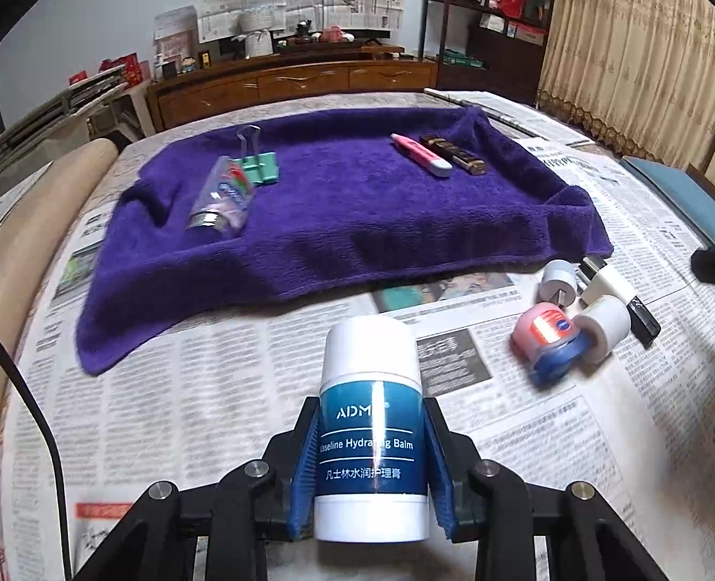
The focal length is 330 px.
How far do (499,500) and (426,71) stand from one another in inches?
92.62

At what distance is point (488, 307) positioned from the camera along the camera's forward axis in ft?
0.553

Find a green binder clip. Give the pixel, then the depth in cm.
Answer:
(259, 168), 24.7 cm

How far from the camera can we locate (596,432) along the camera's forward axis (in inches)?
4.60

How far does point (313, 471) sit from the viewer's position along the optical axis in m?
0.086

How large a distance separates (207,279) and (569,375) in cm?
19.0

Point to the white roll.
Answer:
(602, 327)

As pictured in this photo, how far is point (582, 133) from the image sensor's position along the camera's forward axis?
1.905 metres

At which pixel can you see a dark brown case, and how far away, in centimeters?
[456,154], 27.6 centimeters

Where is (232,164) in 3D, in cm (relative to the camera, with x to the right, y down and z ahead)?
(-9.0, -9.2, 21.1)

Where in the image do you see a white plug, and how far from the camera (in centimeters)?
(558, 282), 15.7 centimeters

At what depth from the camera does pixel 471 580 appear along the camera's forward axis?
0.261 ft

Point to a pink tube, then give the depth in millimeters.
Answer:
[421, 161], 268 millimeters

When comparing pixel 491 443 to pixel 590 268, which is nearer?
pixel 491 443

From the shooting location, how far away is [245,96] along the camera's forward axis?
162.7 centimetres

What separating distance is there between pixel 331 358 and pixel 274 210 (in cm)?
14.8

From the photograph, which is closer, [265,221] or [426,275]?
[426,275]

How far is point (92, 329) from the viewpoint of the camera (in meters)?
0.139

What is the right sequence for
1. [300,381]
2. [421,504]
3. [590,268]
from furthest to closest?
1. [590,268]
2. [300,381]
3. [421,504]

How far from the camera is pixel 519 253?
0.601 ft

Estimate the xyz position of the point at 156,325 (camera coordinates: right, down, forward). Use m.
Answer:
(-0.111, 0.016, 0.156)

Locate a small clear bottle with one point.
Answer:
[222,202]

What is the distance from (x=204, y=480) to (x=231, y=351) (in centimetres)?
6.4
